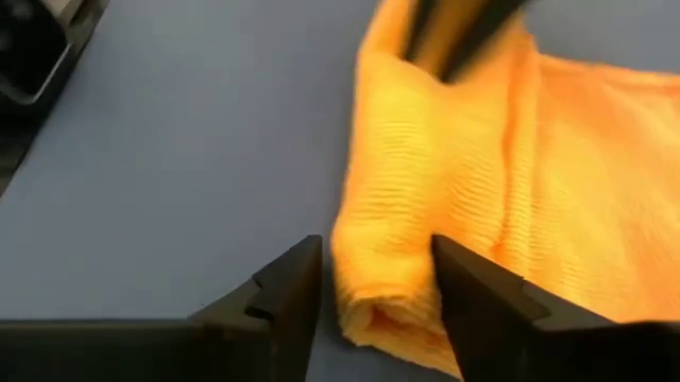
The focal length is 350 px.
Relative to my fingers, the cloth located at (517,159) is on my right.
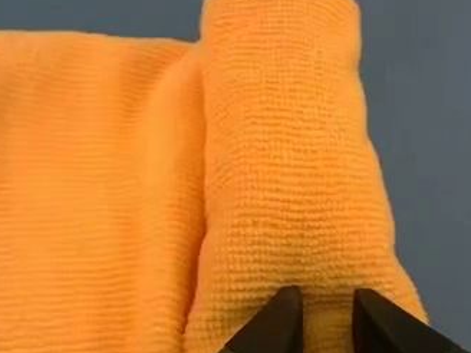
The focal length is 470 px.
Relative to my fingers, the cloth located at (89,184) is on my left.
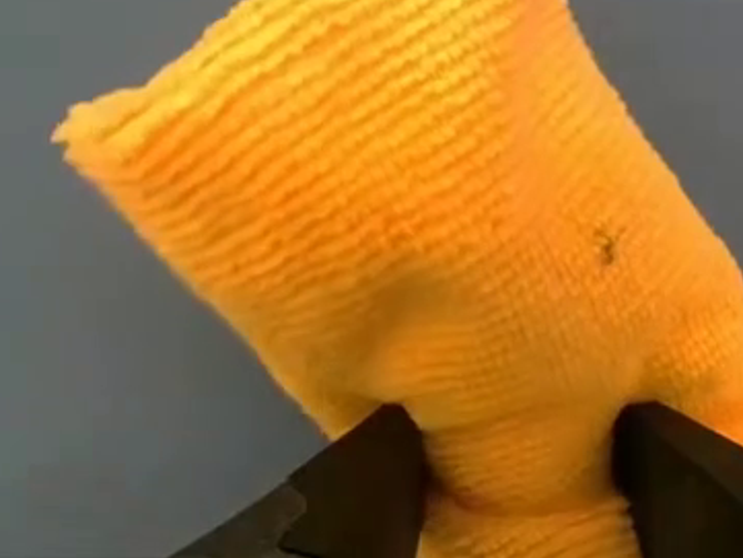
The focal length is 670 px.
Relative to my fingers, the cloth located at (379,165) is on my left.
